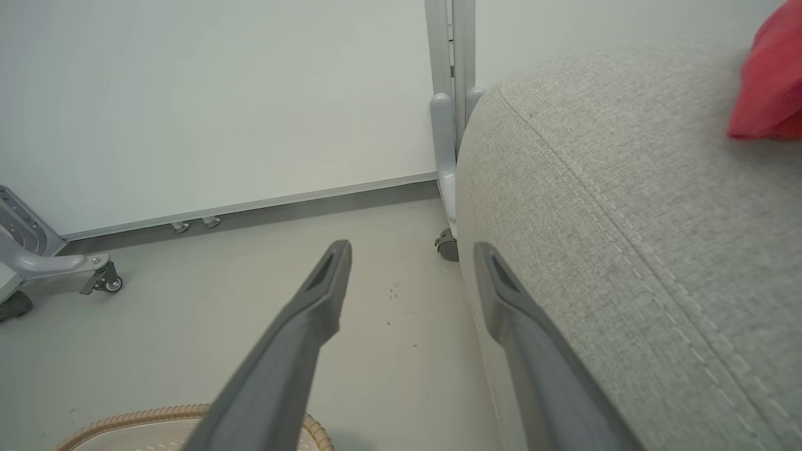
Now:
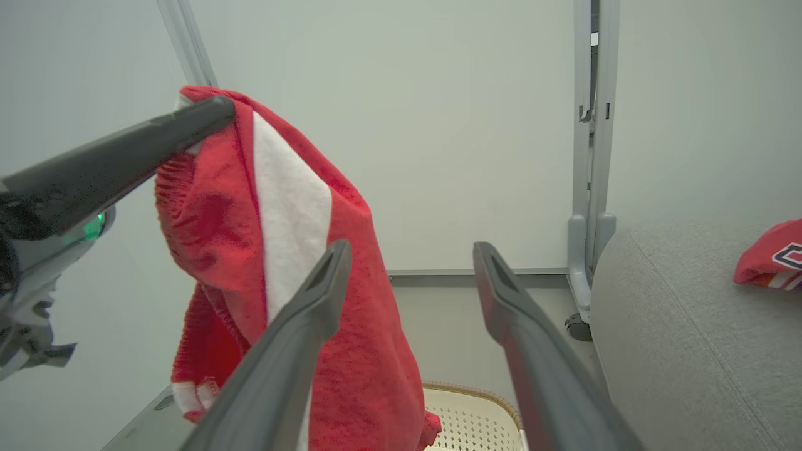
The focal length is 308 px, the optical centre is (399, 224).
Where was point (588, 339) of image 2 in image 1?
[456, 259]
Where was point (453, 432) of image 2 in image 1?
out of view
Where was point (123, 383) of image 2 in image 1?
out of view
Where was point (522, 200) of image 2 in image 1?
[364, 77]
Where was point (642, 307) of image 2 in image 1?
[520, 221]
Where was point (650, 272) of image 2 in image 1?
[534, 147]
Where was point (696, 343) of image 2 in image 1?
[658, 320]
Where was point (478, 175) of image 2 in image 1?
[289, 38]
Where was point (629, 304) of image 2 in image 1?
[498, 216]
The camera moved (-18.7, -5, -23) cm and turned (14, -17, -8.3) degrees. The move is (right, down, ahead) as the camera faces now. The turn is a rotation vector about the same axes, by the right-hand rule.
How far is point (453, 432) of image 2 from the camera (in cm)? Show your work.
Match in image 1: out of view, so can't triangulate
Depth ≈ 50.9 cm
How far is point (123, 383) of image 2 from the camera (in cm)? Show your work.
Match in image 1: out of view, so can't triangulate
Depth ≈ 62.9 cm
